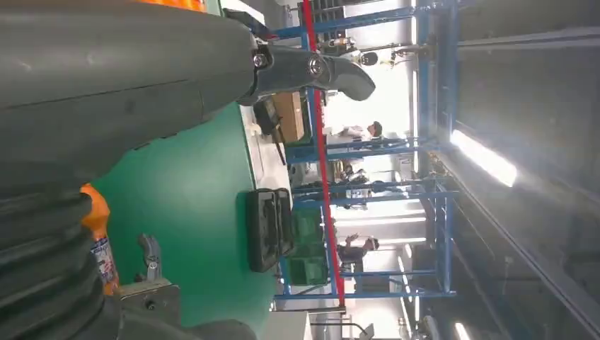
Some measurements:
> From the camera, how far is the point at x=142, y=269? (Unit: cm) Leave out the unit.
45.3
